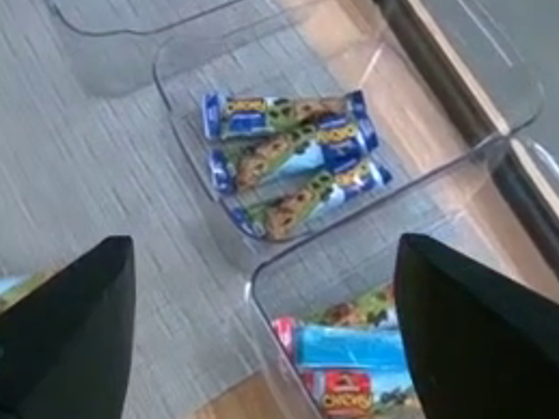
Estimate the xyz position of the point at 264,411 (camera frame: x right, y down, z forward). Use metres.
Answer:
(-0.013, 0.139, 0.506)

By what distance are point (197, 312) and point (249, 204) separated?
94mm

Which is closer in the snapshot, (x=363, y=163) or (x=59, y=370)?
(x=59, y=370)

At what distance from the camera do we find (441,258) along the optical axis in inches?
3.89

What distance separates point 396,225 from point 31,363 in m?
0.521

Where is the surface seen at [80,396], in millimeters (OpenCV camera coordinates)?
(-22, 20, 76)

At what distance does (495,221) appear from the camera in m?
0.589

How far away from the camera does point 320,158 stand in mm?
572

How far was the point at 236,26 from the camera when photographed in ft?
2.063

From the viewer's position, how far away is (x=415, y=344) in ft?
0.331

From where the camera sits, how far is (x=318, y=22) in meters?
0.644

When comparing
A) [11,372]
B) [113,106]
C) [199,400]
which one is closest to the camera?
[11,372]

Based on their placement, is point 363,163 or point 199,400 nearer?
point 199,400

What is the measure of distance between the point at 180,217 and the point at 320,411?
17.9cm

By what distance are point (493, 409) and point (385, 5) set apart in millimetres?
622

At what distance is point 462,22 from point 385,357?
336 mm

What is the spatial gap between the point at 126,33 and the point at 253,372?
312 millimetres

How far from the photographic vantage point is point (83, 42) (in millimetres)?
599

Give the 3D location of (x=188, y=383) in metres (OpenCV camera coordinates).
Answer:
(-0.066, 0.122, 0.504)

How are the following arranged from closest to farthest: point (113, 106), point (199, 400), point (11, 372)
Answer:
point (11, 372), point (199, 400), point (113, 106)

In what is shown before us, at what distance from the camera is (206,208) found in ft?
1.824

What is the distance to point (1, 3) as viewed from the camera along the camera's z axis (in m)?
0.602
